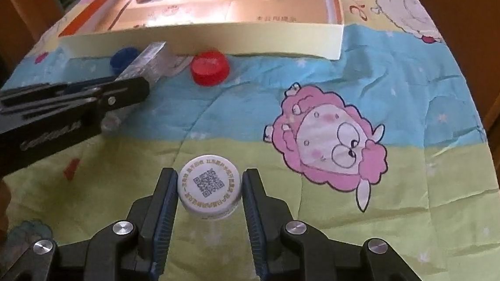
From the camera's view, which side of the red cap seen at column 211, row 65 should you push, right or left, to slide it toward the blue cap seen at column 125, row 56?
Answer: right
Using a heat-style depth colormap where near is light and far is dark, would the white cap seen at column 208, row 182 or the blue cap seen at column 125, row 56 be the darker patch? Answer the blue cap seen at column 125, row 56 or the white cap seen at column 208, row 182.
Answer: the blue cap
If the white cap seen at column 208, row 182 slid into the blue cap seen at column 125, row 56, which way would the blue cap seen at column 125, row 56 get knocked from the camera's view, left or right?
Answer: left
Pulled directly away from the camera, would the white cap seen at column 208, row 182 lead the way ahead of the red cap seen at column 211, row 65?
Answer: no
